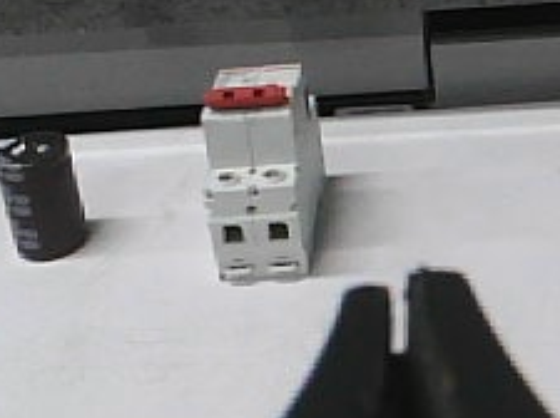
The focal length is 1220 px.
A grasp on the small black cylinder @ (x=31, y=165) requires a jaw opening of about 28 millimetres.
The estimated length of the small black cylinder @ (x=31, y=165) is 52 millimetres.
